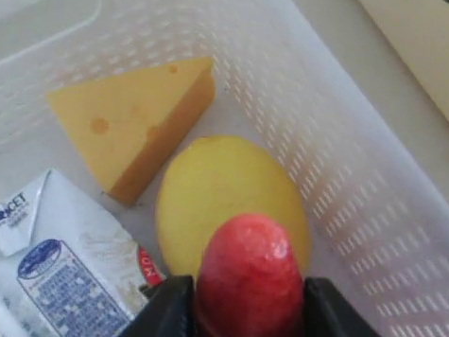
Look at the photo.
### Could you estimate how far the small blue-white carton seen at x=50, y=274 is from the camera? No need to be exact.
15 centimeters

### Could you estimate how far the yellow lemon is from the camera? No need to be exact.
16 centimeters

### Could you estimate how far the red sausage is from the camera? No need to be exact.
10 centimeters

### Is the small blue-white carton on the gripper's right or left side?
Left

